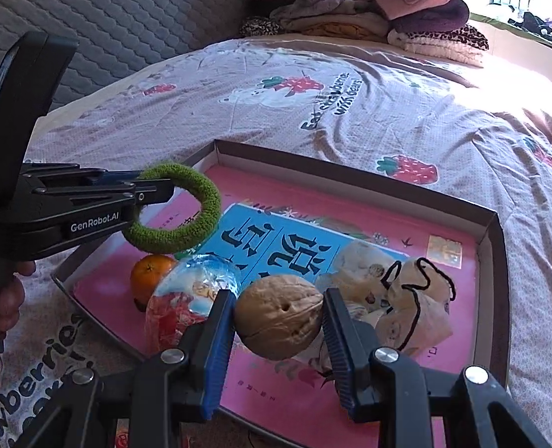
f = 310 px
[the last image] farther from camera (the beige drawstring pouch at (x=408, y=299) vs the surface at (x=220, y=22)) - the surface at (x=220, y=22)
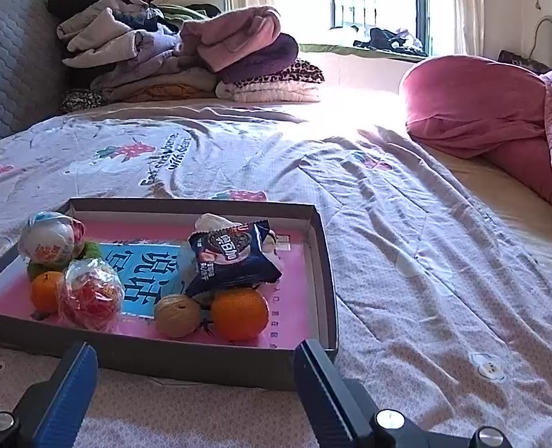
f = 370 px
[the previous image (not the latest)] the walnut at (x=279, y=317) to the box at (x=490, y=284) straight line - 182 millimetres
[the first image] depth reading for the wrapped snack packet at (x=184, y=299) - 149 millimetres
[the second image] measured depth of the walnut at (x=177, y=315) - 246 millimetres
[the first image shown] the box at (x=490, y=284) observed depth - 188 millimetres
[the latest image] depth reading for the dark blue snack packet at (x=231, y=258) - 268 millimetres
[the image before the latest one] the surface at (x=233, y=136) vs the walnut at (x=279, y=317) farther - the surface at (x=233, y=136)
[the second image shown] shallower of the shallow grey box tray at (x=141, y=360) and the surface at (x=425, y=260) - the shallow grey box tray at (x=141, y=360)
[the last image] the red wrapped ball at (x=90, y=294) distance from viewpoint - 224 millimetres
